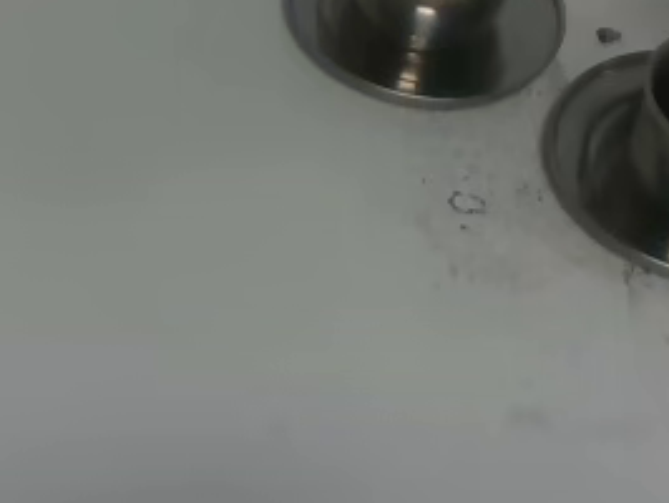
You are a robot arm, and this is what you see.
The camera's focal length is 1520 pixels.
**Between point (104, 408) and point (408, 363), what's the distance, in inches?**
It's about 3.5in.

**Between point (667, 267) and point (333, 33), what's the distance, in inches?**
It's about 5.2in.

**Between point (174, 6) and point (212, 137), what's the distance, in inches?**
It's about 2.4in.

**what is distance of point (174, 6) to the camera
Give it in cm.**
The depth is 51.6cm.

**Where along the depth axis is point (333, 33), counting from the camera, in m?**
Roughly 0.507m from the viewpoint.

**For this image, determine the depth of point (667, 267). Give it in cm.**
46.4cm or so.

